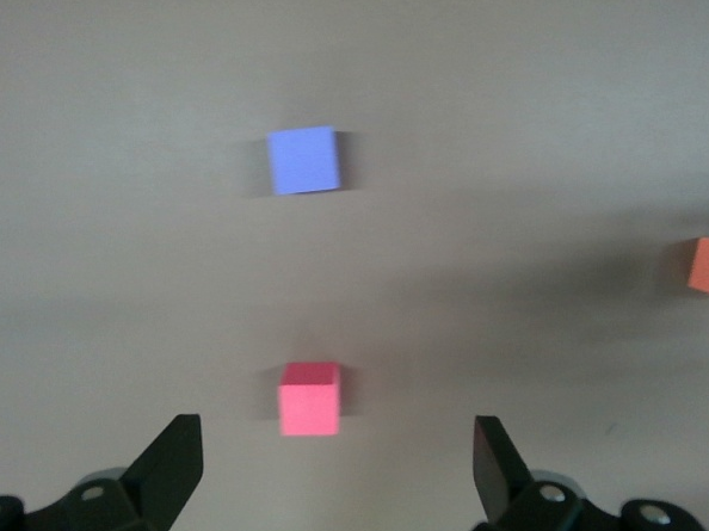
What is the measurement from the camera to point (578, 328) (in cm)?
55.3

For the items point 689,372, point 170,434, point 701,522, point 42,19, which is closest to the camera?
point 170,434

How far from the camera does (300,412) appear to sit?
518 millimetres

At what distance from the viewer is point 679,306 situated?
54.6 cm

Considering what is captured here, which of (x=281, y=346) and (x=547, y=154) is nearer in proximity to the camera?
(x=547, y=154)

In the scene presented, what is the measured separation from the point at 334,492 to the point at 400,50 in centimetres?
54.2

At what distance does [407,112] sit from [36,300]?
0.479 meters

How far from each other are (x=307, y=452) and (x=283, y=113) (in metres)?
0.413

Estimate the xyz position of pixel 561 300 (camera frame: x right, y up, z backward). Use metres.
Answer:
(0.248, -0.041, -0.545)

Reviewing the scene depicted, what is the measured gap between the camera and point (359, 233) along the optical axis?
52.9 cm

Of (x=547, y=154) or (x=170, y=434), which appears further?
(x=547, y=154)

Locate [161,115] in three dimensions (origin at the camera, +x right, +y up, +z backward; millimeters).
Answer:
(-208, 162, -502)

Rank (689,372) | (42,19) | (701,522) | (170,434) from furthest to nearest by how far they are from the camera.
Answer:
(701,522) > (689,372) > (42,19) > (170,434)

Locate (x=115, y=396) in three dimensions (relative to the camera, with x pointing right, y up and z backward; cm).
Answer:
(-29.5, -16.2, -57.3)

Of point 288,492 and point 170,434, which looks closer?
point 170,434

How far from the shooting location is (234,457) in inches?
23.29

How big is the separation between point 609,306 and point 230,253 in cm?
45.3

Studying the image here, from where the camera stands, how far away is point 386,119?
1.649 ft

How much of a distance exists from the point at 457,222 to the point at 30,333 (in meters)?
0.521

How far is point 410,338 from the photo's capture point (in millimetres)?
556

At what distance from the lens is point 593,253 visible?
20.98 inches

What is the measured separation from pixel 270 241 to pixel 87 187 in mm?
210

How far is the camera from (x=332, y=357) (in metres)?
0.561
